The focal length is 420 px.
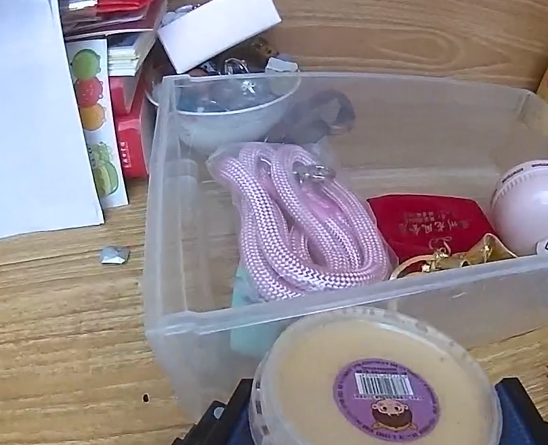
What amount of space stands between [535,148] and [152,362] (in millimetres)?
286

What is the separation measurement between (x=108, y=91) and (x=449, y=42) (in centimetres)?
29.0

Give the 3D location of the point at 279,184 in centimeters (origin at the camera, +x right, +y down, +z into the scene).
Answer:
(0.3, -2.0, 22.2)

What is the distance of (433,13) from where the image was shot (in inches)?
12.40

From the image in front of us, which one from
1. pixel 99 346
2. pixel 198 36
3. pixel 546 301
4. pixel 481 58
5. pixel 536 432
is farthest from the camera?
pixel 481 58

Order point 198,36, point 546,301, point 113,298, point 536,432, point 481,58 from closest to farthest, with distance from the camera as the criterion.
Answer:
point 536,432
point 546,301
point 113,298
point 198,36
point 481,58

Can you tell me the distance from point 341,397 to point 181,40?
0.226 metres

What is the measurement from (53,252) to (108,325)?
0.072 metres

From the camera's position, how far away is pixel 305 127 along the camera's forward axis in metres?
0.261

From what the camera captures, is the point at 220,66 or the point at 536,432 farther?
the point at 220,66

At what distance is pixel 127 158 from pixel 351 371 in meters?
0.201

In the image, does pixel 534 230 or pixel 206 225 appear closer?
pixel 534 230

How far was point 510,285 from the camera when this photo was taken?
0.141m

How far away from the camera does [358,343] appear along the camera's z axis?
0.373ft

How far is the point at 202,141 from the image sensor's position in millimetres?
256

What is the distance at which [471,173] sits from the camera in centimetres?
29.8

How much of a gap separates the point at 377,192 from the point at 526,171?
0.326ft

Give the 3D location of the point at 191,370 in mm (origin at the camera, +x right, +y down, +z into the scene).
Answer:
(-29, 47, 130)

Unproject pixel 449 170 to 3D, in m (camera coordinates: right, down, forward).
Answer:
(0.132, -0.043, 0.298)

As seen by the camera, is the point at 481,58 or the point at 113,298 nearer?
the point at 113,298

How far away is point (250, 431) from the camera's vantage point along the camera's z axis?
0.097 m

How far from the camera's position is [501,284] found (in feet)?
0.451

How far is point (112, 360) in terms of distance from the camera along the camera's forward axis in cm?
18.5
